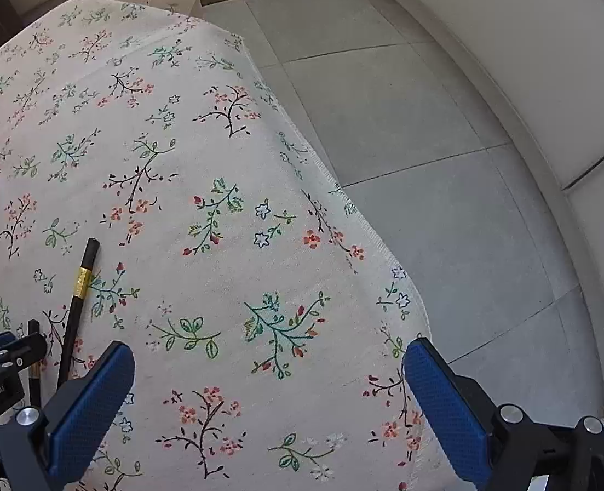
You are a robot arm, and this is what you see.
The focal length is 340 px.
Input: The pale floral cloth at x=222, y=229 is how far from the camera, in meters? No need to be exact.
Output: About 0.20 m
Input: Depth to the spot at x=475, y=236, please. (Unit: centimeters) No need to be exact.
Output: About 49 cm
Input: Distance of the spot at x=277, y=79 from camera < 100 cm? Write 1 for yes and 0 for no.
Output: 1
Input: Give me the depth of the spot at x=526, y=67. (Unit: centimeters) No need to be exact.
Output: About 40 cm
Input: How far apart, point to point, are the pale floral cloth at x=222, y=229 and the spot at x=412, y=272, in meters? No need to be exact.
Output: About 0.34 m
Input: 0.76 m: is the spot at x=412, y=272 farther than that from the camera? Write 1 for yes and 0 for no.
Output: 0
